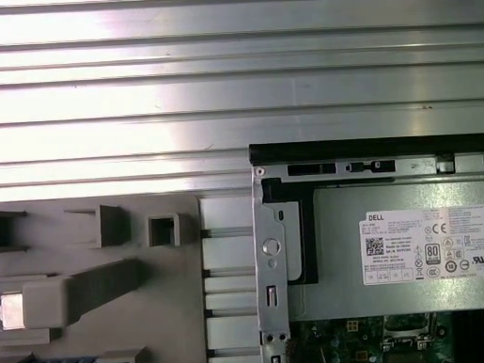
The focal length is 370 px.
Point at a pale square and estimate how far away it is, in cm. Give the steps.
Position in the image: (10, 310)
Edges: (10, 294), (12, 329)
Size in pixels = √((12 − 10)² + (329 − 294)²) = 35 px
True size ≈ 3.4 cm
Distance = focal length × true size / size in pixels = 370 × 3.4 / 35 = 35.9 cm
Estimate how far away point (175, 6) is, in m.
0.382
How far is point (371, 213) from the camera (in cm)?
21.8
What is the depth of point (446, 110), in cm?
38.2
